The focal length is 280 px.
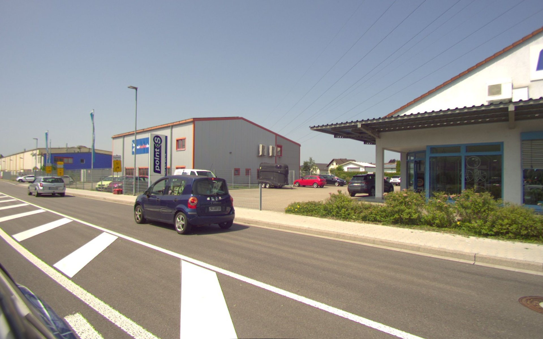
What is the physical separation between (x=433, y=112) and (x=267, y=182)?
67.0 feet

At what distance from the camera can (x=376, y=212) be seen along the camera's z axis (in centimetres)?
896

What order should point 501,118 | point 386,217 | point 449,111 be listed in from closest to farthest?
point 386,217
point 449,111
point 501,118

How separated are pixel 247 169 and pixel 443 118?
2704 centimetres

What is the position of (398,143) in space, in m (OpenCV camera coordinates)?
(6.49, -1.23, 13.96)

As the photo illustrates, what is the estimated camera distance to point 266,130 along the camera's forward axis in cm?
3926

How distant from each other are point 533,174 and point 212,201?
41.9 feet

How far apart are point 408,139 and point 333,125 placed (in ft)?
12.1

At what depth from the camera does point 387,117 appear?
1202cm

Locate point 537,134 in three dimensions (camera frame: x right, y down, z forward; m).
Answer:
(10.14, -1.23, 10.60)

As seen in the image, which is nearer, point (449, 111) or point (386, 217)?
point (386, 217)

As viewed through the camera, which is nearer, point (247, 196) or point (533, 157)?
point (247, 196)

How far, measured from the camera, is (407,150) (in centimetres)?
1586

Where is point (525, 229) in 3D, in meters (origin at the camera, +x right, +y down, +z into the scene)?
(5.98, 1.37, 6.54)

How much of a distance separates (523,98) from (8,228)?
57.8 ft

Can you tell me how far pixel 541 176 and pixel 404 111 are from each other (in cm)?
576

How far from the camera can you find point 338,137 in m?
16.3

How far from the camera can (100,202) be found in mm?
17601

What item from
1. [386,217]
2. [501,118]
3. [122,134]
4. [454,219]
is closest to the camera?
[454,219]

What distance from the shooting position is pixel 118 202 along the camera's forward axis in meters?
17.2

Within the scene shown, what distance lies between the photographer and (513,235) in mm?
6747

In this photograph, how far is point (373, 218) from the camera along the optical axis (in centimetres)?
885

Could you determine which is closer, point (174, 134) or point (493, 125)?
point (493, 125)
